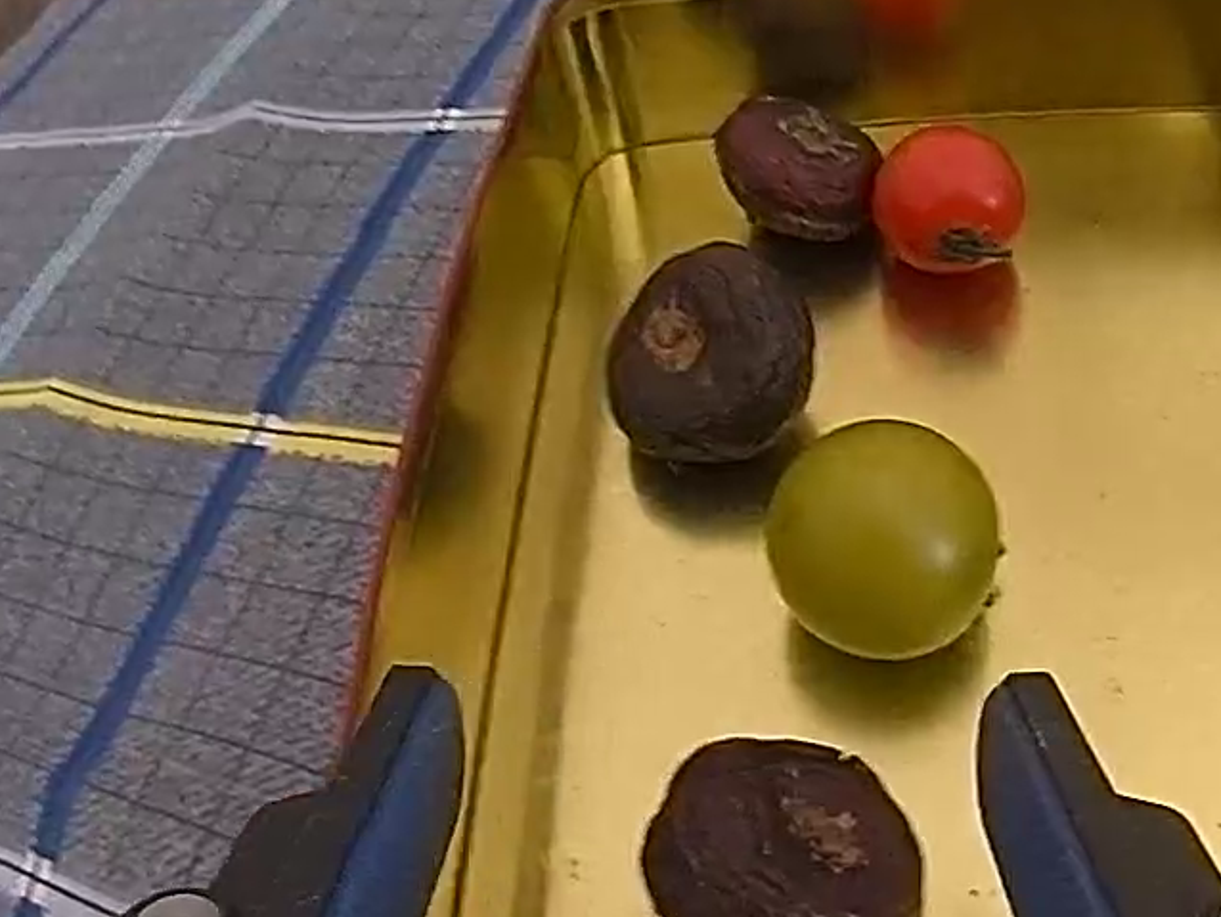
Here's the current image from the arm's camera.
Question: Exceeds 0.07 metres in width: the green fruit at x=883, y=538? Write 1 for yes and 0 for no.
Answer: 0

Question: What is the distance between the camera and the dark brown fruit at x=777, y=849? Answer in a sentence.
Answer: Measured from the camera, the dark brown fruit at x=777, y=849 is 14.3 centimetres away.

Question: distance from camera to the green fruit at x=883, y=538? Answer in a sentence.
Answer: Along the camera's viewing axis, the green fruit at x=883, y=538 is 17.1 centimetres out.

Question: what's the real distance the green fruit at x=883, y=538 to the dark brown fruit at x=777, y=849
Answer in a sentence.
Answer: The direct distance between the green fruit at x=883, y=538 and the dark brown fruit at x=777, y=849 works out to 4.9 centimetres.

